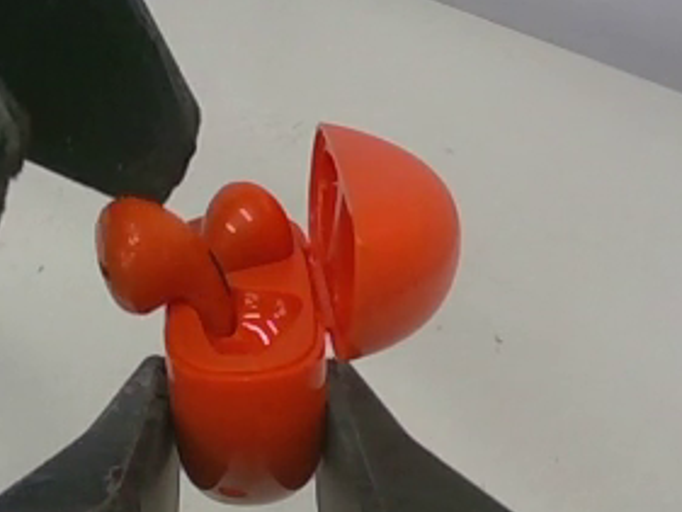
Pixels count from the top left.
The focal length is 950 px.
Judging by eye, pixel (527, 25) is 76.5 centimeters from the camera.
The camera sees pixel (355, 188) at a depth of 11.6 centimeters.
In camera coordinates, pixel (74, 345) has a depth of 43.9 centimeters.
